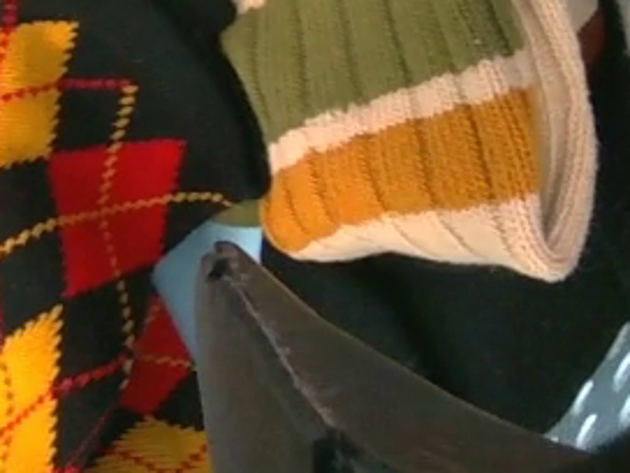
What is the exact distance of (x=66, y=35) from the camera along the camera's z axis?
218 millimetres

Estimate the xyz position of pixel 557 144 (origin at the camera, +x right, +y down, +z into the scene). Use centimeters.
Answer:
(3.9, -1.6, 17.9)

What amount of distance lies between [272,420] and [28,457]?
0.140m

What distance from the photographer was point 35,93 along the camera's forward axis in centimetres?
21.7

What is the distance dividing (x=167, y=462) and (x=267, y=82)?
102 mm

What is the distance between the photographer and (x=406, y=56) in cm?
18.3

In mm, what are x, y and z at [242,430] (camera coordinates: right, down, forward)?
(-8, 19, 104)

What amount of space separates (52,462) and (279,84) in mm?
91

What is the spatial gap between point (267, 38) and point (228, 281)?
0.094 m

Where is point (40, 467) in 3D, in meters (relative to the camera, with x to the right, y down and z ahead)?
(-0.058, 0.049, 0.210)

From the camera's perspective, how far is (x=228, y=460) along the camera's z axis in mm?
114

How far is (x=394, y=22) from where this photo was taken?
7.19 inches

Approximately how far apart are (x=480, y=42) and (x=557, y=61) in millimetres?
16

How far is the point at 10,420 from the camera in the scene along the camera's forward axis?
218 millimetres

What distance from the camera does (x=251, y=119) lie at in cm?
21.3

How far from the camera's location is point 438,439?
0.080 meters

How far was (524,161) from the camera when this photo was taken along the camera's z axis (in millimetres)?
172
